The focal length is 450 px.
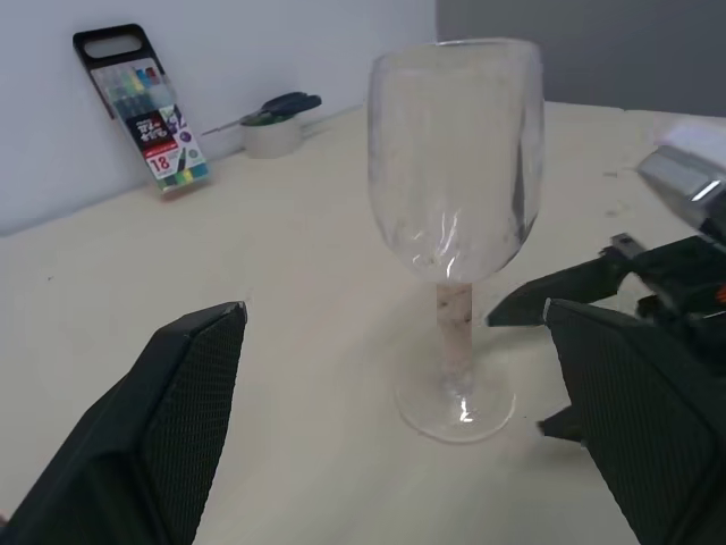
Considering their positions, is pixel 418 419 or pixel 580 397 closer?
pixel 580 397

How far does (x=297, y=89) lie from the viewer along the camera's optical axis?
70.7 centimetres

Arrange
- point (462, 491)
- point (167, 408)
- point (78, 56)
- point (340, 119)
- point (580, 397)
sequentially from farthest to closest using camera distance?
point (340, 119) → point (78, 56) → point (462, 491) → point (580, 397) → point (167, 408)

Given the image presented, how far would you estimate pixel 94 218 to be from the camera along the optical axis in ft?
1.67

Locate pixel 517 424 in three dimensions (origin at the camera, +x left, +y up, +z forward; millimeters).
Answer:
(-77, -76, 226)

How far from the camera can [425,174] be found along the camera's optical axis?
0.15 meters

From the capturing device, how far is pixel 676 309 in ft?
0.60

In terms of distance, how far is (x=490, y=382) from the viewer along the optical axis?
0.817ft

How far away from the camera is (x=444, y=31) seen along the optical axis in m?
0.86

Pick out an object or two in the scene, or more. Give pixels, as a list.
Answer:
- glass [455,172]

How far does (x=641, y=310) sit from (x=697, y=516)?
0.652 feet

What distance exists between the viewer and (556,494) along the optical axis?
0.19 metres

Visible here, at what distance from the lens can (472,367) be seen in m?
0.26

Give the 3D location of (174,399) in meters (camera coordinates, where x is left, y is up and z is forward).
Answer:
(0.028, -0.019, 0.066)

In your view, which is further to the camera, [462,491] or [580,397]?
[462,491]

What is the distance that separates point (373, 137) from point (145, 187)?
50.9 cm

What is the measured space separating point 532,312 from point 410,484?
0.369ft

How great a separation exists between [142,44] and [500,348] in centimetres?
52.8
